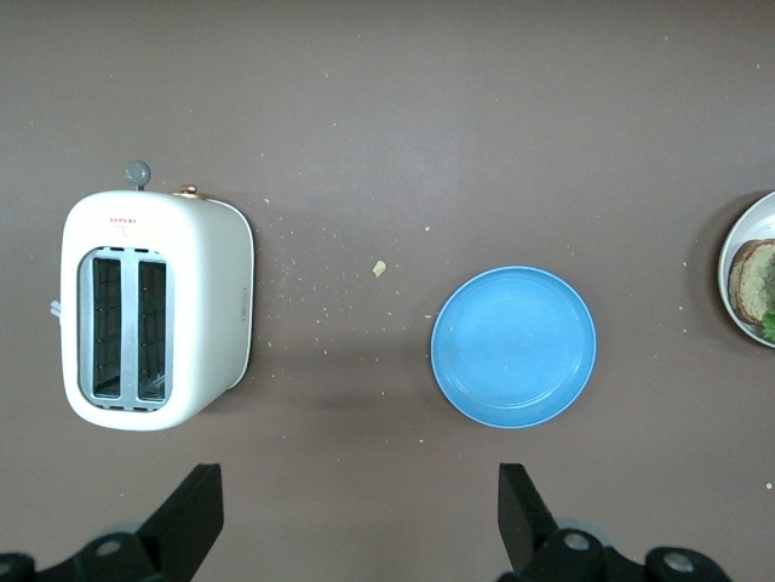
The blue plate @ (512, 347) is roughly 0.196 m across.
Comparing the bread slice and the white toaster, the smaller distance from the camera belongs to the white toaster.
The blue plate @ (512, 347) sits 0.578 m from the camera.
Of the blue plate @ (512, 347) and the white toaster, the white toaster is taller.
